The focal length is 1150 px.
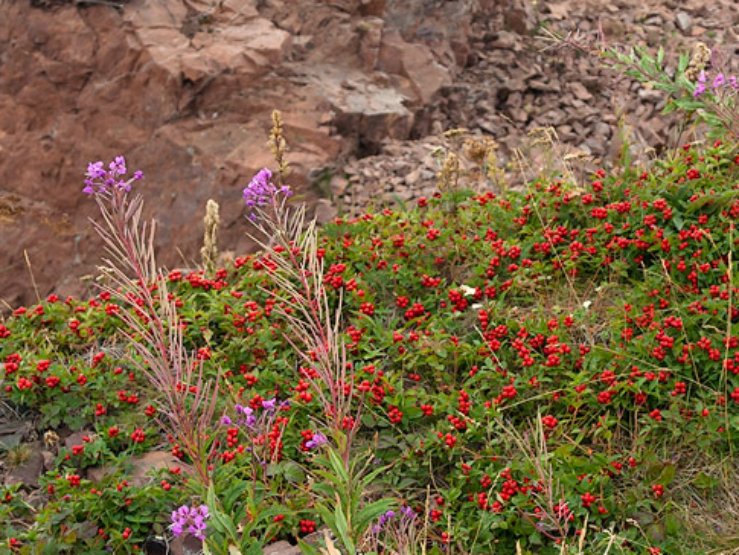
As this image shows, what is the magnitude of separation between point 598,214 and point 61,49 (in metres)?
6.53

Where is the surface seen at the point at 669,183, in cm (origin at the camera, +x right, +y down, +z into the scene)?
(142, -44, 530)

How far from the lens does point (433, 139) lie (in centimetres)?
1027

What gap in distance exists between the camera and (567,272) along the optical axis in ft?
16.5

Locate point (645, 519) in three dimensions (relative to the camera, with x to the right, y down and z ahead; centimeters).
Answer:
(92, 81, 383)

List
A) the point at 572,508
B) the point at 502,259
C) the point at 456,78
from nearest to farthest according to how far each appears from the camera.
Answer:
1. the point at 572,508
2. the point at 502,259
3. the point at 456,78

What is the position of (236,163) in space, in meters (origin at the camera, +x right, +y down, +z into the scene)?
(-1.06, -0.94, 9.71)

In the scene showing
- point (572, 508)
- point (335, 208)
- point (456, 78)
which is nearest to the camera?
point (572, 508)

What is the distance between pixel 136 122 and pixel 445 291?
223 inches

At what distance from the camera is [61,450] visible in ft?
14.9

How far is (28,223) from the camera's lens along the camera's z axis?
1000 centimetres

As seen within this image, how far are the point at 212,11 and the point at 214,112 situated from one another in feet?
3.62

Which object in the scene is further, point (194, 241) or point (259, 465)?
point (194, 241)

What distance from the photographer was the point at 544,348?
452cm

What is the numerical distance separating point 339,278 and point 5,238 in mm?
5625

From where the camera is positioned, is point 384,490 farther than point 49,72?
No

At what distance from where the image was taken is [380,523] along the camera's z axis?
377 cm

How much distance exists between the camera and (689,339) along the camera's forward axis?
447 centimetres

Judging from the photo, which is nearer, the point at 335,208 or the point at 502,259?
the point at 502,259

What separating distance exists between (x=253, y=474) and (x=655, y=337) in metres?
1.61

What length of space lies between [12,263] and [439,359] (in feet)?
20.4

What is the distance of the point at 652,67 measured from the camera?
4.50 m

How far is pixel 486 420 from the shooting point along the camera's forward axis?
4.19 m
